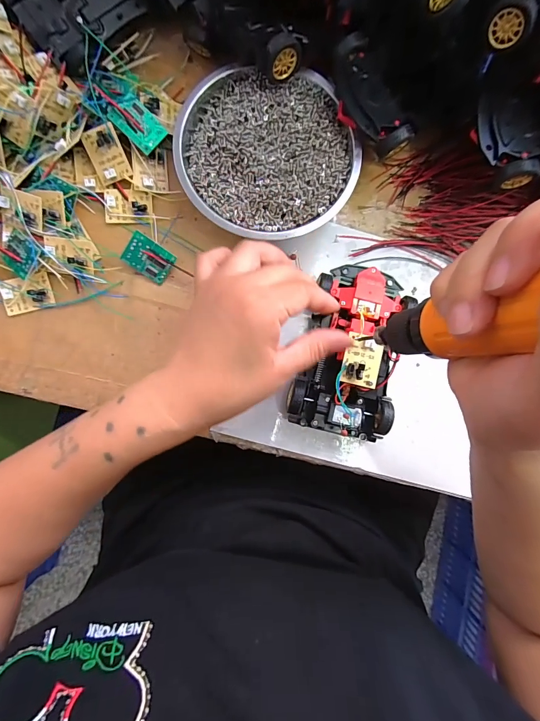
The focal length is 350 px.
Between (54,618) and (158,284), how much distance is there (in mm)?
239

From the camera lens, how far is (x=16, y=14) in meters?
0.274

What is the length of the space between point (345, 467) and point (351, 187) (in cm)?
23.7

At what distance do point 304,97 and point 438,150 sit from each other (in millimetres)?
138

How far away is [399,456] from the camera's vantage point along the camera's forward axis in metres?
0.335

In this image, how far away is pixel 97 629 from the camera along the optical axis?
0.177 m

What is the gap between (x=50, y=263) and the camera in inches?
11.41

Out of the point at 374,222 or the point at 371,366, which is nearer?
the point at 371,366

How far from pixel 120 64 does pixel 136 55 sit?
0.018 metres

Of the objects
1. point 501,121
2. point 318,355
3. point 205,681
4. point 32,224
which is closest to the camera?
point 205,681

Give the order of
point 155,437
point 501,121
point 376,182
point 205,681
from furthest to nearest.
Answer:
1. point 376,182
2. point 501,121
3. point 155,437
4. point 205,681

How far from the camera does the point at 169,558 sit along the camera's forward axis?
0.217 metres

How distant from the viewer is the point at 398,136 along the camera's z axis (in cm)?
27.1

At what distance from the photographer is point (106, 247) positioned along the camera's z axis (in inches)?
12.07

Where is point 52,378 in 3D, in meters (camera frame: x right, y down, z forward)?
(-0.189, 0.016, 0.302)

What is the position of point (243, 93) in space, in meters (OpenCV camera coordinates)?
(-0.021, -0.210, 0.276)

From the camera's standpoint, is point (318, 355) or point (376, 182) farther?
point (376, 182)

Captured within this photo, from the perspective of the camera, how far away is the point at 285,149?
0.279 metres

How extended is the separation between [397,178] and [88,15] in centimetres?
29.0

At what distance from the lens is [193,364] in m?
0.208

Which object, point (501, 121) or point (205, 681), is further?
point (501, 121)

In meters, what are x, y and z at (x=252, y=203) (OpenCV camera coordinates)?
(-0.014, -0.127, 0.282)

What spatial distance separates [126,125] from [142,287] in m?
0.132
